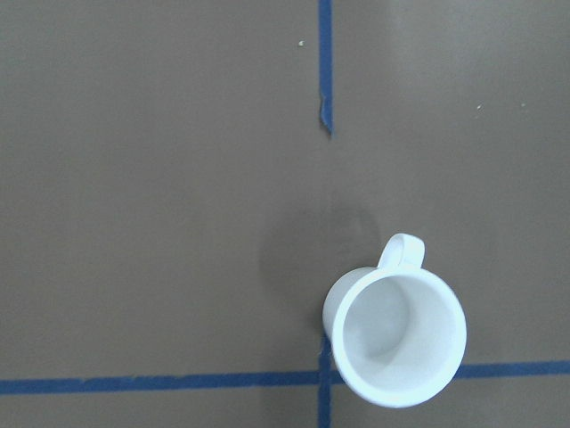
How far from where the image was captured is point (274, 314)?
307mm

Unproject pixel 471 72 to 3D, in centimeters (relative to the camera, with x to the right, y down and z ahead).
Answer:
(14.4, -11.1, 31.9)

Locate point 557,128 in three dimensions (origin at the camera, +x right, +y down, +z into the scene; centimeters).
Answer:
(21.0, -6.7, 31.8)

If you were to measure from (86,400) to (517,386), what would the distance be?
321 mm

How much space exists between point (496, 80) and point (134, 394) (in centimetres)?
36.3

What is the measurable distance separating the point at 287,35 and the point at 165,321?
23.5 cm

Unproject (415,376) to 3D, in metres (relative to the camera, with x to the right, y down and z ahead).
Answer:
(0.083, 0.102, 0.263)

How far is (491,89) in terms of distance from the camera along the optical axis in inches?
12.57

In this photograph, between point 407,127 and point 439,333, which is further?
point 407,127

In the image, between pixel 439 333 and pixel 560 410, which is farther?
pixel 560 410

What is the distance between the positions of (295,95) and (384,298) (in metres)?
0.165

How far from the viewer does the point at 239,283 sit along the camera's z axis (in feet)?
1.010

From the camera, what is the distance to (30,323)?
303 mm

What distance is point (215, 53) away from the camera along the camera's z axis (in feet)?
1.025

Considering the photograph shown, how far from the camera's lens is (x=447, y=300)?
25.6cm

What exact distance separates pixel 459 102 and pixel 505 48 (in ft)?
0.186

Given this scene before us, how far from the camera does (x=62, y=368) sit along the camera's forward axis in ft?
0.991

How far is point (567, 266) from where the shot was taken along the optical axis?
0.315 meters

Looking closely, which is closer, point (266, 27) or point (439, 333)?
point (439, 333)

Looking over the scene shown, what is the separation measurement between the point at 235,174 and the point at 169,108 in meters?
0.070

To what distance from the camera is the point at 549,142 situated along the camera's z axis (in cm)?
31.8
